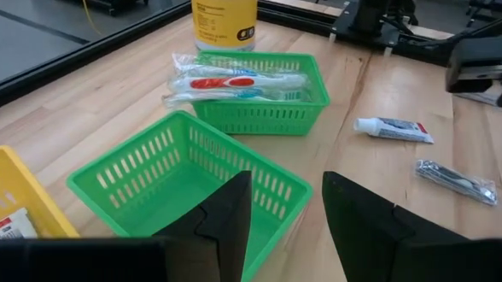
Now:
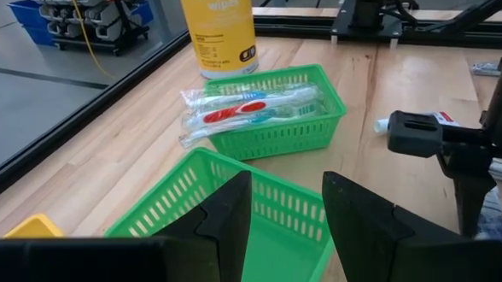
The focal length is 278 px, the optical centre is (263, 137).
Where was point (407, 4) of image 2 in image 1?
[408, 18]
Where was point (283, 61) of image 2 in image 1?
[280, 49]
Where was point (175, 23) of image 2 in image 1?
out of view
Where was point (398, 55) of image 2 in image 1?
[389, 64]
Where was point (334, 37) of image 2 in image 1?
[332, 35]
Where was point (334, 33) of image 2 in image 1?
[333, 31]
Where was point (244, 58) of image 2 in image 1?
[241, 37]
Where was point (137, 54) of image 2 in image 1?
[133, 18]
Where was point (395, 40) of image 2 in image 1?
[390, 49]
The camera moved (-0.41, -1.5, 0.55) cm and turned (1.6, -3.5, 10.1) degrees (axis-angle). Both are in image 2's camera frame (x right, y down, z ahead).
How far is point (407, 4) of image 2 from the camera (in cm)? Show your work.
Same point in image 1: (408, 18)
Lens distortion: small
Without the rotation = (408, 18) rotated by (-1.6, 3.5, -10.1) degrees = (405, -2)
Disparity in y = -2 - 4 = -6 px, too small to triangulate
Estimated depth ≈ 59.4 cm
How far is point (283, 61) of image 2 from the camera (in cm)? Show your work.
Same point in image 1: (280, 49)
Lens distortion: small
Without the rotation = (280, 49) rotated by (-1.6, 3.5, -10.1) degrees = (282, 54)
Disparity in y = 54 - 61 = -7 px, too small to triangulate
Estimated depth ≈ 49.8 cm
